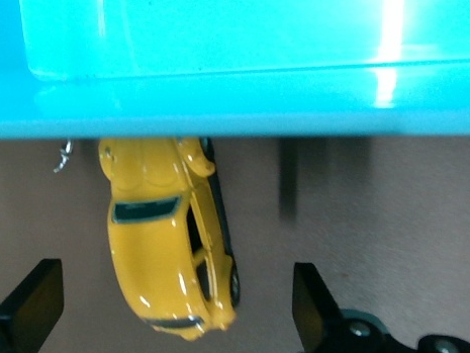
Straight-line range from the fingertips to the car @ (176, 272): 0.6 in.
